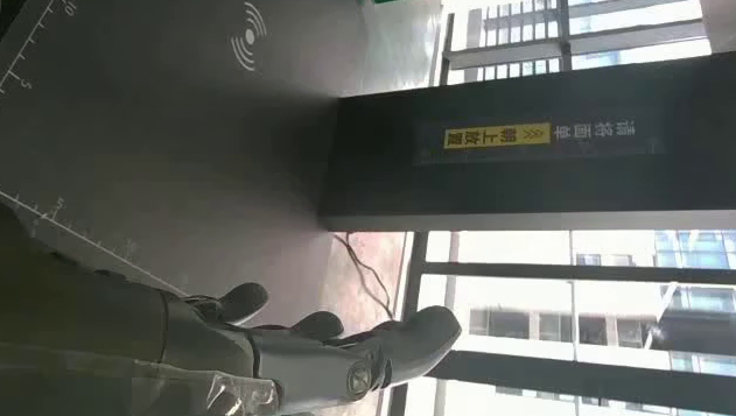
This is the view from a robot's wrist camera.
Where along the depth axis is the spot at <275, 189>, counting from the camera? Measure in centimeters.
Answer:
It's roughly 42.5 centimeters from the lens.
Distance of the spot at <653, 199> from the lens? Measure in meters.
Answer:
I'd say 0.403 meters.
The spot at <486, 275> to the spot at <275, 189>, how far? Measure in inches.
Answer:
approx 132.0 inches
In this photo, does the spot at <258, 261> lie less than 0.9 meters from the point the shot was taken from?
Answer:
yes
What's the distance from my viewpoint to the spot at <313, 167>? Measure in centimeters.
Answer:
Roughly 49.0 centimeters.
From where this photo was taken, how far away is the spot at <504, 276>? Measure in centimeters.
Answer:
Roughly 355.7 centimeters.
